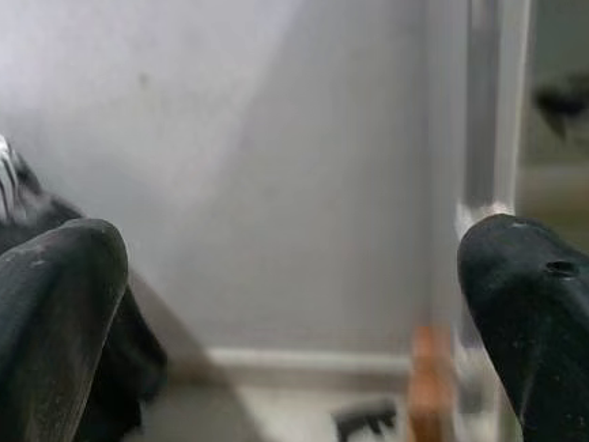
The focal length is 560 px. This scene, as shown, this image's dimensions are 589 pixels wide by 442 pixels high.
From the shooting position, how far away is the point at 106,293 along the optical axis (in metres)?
0.090

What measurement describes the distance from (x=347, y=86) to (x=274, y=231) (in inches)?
10.77

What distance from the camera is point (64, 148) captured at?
941mm

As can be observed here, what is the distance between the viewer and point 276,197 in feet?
2.998

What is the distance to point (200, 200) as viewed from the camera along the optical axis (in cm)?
94.0

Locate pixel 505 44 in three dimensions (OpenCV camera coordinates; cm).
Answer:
(12.2, -10.3, 33.0)

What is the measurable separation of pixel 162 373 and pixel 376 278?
39.4 cm

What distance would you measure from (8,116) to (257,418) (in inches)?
27.99

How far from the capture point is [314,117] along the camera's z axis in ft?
2.774

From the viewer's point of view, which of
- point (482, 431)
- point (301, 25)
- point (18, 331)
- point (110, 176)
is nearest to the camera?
point (18, 331)

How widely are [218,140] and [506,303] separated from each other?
82.7 cm

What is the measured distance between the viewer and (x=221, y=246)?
38.54 inches

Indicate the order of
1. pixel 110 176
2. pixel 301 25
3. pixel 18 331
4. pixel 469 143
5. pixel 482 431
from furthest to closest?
pixel 110 176, pixel 301 25, pixel 482 431, pixel 469 143, pixel 18 331

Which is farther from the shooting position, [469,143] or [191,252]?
[191,252]

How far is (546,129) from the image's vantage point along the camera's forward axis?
1.593 ft

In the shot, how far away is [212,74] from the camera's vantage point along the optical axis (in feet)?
2.733

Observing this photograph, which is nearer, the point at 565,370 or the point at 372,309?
the point at 565,370

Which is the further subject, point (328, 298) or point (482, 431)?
point (328, 298)

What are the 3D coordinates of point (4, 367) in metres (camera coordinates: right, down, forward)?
(-0.031, 0.016, 0.057)

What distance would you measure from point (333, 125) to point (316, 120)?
0.028 m

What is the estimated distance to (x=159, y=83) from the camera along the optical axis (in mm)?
853

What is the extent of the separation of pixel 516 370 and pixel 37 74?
956 mm

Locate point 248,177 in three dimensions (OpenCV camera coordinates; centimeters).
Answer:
(-7.6, -7.1, 90.5)
